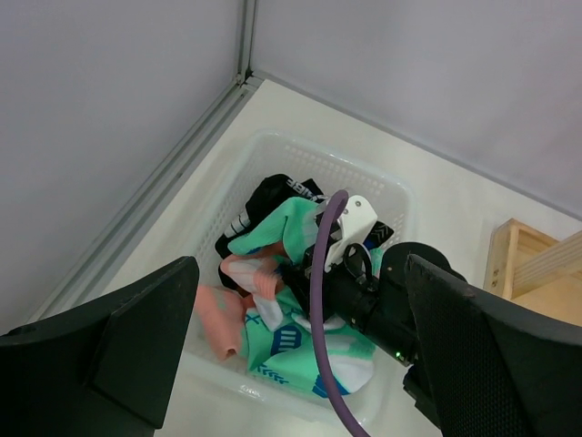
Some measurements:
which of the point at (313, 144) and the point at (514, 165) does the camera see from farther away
point at (514, 165)
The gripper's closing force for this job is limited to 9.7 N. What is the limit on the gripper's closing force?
9.7 N
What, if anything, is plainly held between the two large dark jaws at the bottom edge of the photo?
Nothing plainly held
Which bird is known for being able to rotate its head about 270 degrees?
The owl can rotate its head about 270 degrees.
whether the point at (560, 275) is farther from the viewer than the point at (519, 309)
Yes
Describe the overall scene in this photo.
A pale plastic bin filled with crumpled fabric items in mint green, peach and black sits on a white surface enclosed by light grey panels. Black gripper parts and a curved purple cable or tube appear in front of it, along with a black and white mechanism over the bin. Part of a light wooden box is visible at the right.
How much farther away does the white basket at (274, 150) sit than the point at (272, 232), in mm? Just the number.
130
